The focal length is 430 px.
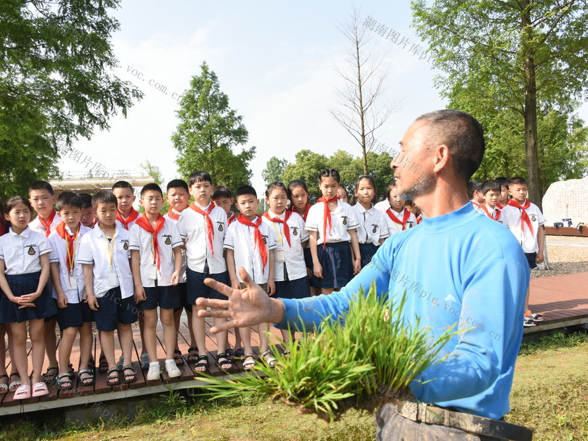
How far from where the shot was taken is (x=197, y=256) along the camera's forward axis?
15.7 ft

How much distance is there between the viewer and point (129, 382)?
4.15 m

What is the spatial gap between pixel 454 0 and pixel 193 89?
15.1 m

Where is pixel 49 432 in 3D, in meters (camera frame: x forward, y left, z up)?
(4.02, 2.30, -1.99)

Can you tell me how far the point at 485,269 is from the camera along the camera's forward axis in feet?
4.16

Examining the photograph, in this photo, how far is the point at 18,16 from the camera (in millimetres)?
6248

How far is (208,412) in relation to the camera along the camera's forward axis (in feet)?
14.2

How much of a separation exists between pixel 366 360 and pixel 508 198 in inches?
306

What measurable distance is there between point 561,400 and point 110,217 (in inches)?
191

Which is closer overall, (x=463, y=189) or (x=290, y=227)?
(x=463, y=189)

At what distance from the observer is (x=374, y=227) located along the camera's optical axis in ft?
20.0

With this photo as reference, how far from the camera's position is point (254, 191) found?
520cm

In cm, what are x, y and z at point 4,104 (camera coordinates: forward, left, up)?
(679, 460, 184)

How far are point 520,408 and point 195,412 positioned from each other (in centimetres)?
314

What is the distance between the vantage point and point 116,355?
5.18 m

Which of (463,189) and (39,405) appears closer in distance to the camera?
(463,189)

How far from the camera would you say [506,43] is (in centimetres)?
1148

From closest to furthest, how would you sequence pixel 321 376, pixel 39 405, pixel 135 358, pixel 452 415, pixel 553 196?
pixel 321 376 < pixel 452 415 < pixel 39 405 < pixel 135 358 < pixel 553 196

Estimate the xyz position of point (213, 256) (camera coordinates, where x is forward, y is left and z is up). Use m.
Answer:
(4.83, 0.91, -0.40)

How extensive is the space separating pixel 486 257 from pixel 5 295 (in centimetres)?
436

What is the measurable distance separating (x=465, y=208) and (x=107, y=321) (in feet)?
12.5

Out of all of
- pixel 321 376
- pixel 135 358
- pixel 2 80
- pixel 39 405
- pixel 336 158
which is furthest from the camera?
pixel 336 158

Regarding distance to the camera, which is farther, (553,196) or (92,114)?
(553,196)
